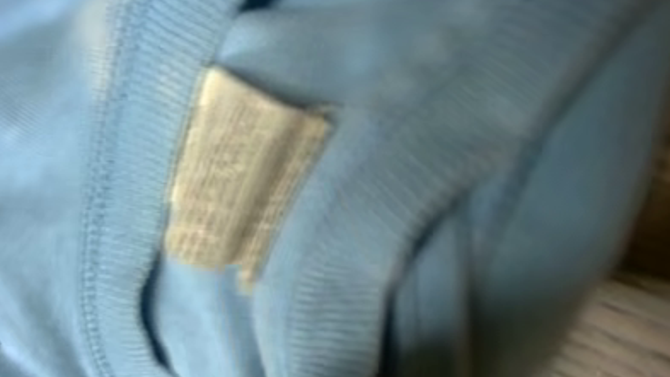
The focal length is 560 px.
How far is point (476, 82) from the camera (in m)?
0.09
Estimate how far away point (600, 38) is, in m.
0.08
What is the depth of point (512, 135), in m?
0.09
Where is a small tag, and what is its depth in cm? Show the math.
Pixel: (253, 139)
Edge pixels: (179, 155), (286, 202)
Size in pixels = √((286 − 179)² + (202 − 155)²) = 117 px
Real size ≈ 2.3 cm
Distance from the camera = focal length × real size / size in pixels = 560 × 2.3 / 117 = 11.0 cm
